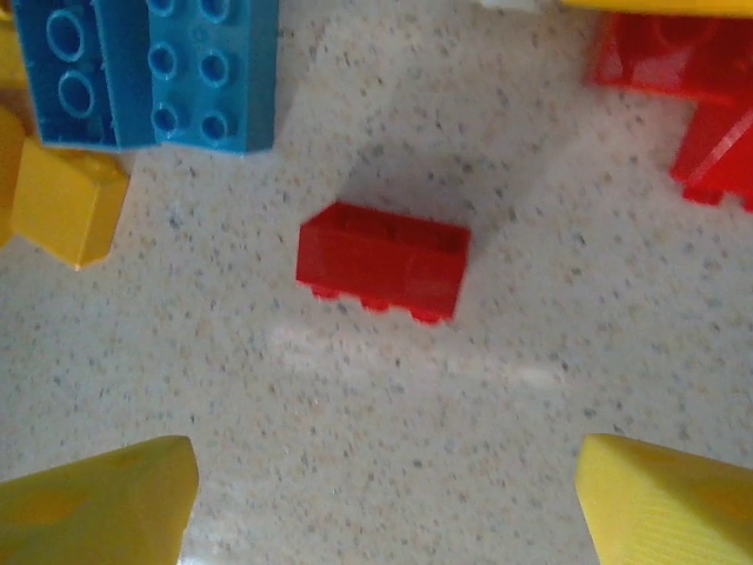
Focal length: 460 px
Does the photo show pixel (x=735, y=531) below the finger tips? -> yep
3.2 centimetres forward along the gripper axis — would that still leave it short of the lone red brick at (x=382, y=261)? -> yep
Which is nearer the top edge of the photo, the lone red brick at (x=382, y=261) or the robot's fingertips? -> the lone red brick at (x=382, y=261)
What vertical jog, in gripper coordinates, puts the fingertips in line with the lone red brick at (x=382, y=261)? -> 2.2 centimetres up
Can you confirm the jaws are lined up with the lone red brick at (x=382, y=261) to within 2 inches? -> yep
